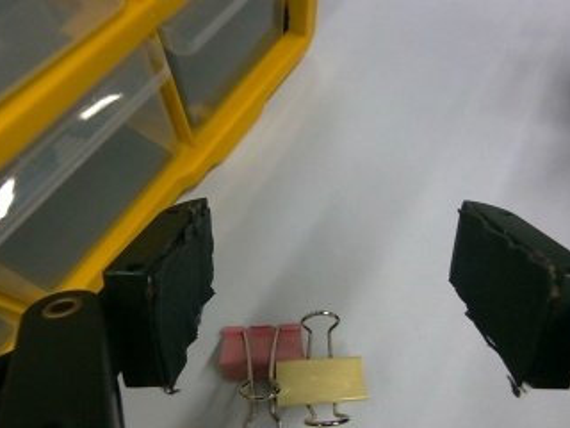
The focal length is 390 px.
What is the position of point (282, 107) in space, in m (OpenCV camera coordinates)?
(-0.002, -0.077, 0.283)

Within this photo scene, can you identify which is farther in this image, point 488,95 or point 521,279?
point 488,95

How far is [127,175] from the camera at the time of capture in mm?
204

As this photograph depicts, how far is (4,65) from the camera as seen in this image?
123 mm

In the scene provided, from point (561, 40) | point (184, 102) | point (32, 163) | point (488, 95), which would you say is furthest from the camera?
point (561, 40)

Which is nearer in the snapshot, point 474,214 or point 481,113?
point 474,214

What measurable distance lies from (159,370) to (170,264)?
20mm

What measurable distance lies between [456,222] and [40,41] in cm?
23.1

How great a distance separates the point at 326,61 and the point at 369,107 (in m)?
0.055

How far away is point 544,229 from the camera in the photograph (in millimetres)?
241

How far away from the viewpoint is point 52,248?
0.597ft

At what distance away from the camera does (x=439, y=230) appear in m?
0.240

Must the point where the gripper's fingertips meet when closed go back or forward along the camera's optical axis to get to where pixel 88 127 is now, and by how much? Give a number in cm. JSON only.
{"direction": "forward", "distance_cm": 3.7}

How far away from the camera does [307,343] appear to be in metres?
0.211

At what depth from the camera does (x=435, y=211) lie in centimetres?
24.7

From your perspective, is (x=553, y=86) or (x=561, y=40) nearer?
(x=553, y=86)

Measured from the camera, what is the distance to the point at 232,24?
0.217m

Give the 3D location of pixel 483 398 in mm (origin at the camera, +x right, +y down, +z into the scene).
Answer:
(104, 97, 198)

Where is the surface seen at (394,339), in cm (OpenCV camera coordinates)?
(6.1, 6.9, 21.1)

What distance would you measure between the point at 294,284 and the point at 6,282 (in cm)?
13.8

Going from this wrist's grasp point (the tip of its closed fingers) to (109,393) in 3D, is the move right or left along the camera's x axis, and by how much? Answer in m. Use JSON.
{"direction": "left", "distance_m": 0.037}

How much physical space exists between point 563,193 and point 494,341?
8.85 inches

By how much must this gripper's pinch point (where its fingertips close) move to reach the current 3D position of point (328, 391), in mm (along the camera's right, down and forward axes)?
(7, 74, 63)

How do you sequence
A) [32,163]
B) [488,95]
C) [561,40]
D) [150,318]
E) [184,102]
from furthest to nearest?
[561,40]
[488,95]
[184,102]
[32,163]
[150,318]

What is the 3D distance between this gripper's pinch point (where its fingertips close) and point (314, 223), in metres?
0.130

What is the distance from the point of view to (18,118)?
12.9cm

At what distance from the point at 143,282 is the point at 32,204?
0.327 ft
